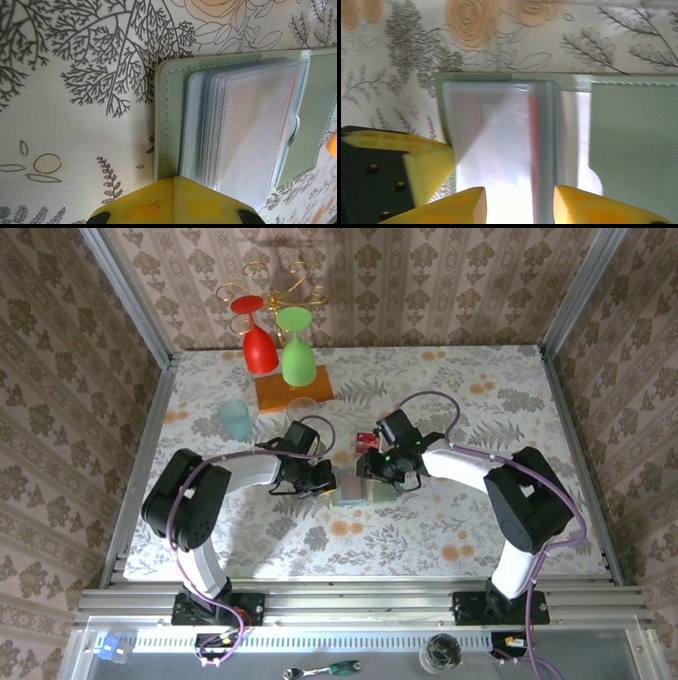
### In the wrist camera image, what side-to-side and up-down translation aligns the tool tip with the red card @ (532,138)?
right by 1 cm / up by 1 cm

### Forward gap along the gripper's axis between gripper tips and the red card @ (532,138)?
3 cm

